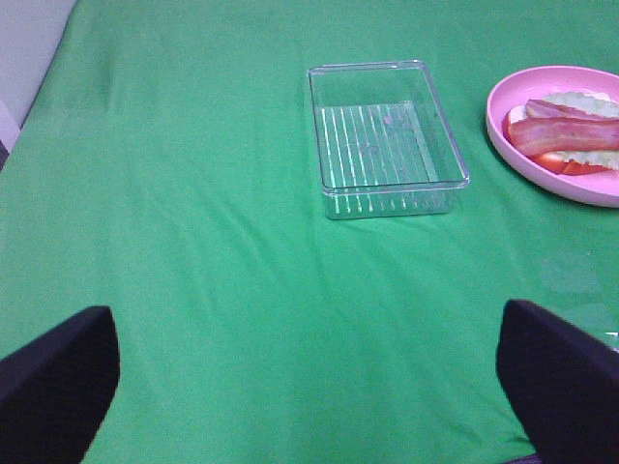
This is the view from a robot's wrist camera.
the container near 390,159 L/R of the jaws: right
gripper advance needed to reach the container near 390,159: 39.4 centimetres
